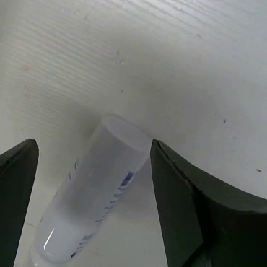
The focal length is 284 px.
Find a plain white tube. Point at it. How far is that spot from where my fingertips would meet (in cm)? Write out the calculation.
Where the fingertips would meet: pixel (93, 146), depth ≈ 14.9 cm
Plain white tube: pixel (91, 189), depth ≈ 20.2 cm
Ahead = object depth - fingertip depth = 20.2 - 14.9 = 5.3 cm
Right of the fingertips ≈ -0.4 cm
Down from the fingertips ≈ 3.7 cm
Total distance = √(ahead² + right² + down²) = √(5.3² + (-0.4)² + 3.7²) = 6.5 cm
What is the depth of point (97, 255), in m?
0.271
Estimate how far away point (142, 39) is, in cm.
20.3
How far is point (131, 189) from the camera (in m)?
0.243
